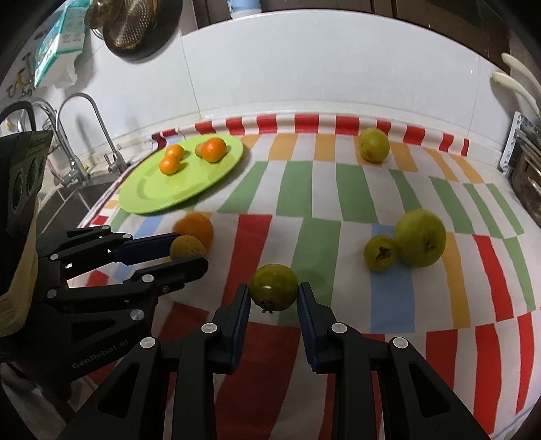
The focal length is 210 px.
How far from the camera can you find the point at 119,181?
0.342 metres

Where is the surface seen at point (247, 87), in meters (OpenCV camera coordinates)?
(-0.050, -0.279, 0.326)

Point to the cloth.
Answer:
(304, 202)

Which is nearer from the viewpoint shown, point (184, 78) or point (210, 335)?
point (210, 335)

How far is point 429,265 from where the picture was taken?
0.139 metres

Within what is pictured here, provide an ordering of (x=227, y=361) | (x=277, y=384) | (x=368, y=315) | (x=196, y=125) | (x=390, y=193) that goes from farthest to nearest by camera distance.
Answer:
(x=196, y=125) → (x=390, y=193) → (x=368, y=315) → (x=277, y=384) → (x=227, y=361)

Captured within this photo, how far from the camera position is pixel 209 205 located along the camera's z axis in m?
0.243

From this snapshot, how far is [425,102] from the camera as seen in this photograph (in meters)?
0.257

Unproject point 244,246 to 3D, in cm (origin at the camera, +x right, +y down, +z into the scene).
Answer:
(-2.7, 1.3, 19.4)

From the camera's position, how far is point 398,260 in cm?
16.2

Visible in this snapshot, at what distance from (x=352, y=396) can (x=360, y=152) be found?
1.001 feet

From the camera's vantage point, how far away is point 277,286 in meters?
0.109

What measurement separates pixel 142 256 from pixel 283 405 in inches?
5.74

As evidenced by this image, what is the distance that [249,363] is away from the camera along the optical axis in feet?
0.407

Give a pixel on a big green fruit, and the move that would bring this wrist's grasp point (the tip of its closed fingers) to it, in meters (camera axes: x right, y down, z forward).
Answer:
(421, 237), offset (0.113, -0.033, 0.003)

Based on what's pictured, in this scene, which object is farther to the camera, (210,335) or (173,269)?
(173,269)

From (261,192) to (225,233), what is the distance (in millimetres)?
70

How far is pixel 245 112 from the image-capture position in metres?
0.366

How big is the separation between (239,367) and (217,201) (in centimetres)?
18.5
